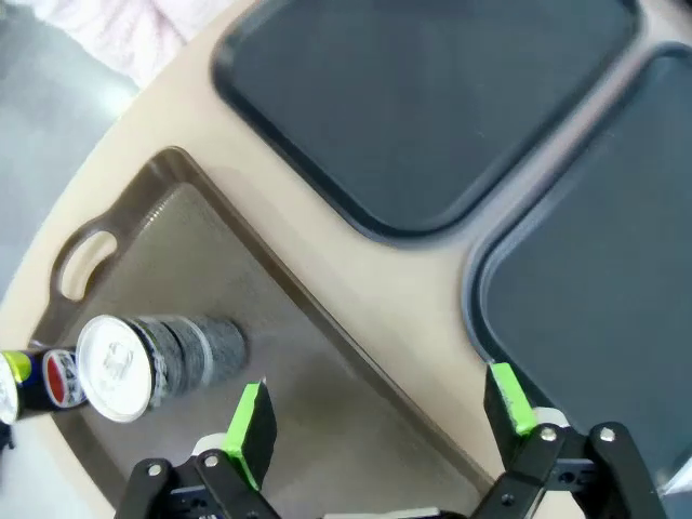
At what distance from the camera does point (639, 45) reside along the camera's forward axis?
22.8cm

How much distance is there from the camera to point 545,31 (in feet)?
0.802

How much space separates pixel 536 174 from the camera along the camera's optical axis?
0.794 feet

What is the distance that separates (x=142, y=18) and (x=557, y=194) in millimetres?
952

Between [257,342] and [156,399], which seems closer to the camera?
[156,399]

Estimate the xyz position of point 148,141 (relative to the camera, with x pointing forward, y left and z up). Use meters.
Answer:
(0.306, 0.174, 0.110)

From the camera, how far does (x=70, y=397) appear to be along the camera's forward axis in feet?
0.745

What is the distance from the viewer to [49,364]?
0.216 metres

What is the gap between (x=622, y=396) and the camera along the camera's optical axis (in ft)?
0.724

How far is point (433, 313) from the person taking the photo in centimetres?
25.2

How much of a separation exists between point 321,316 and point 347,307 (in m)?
0.019

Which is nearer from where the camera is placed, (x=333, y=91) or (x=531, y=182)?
(x=531, y=182)

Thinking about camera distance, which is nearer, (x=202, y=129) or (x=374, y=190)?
(x=374, y=190)

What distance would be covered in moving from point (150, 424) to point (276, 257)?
0.184 meters

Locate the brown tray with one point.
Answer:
(215, 270)

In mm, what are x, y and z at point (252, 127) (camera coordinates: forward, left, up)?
(281, 71, 105)

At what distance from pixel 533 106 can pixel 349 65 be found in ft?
0.461

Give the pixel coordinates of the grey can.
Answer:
(168, 362)

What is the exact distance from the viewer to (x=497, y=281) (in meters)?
0.244
